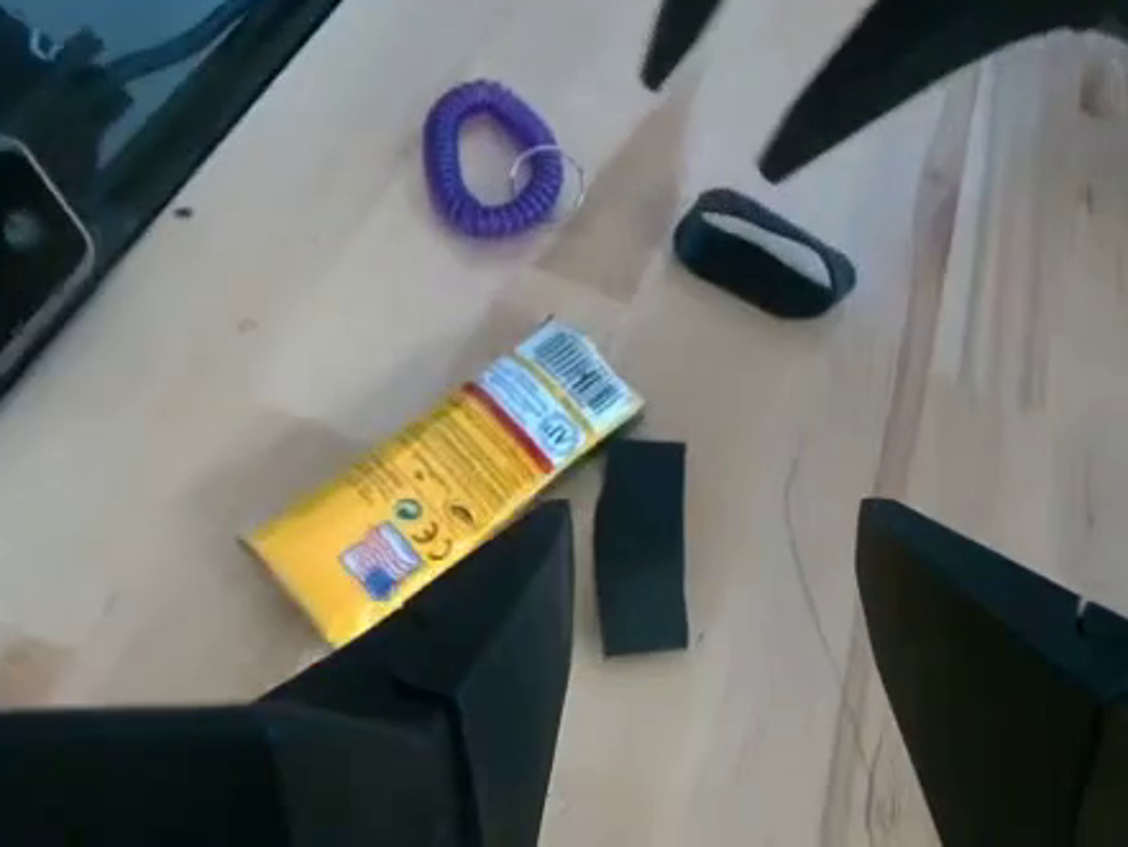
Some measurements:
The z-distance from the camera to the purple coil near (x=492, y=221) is 24.6 cm.
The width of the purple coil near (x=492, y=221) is 4.0 cm.
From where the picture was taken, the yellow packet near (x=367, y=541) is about 18.5 cm away.
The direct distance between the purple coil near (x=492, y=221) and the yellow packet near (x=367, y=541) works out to 10.4 cm.
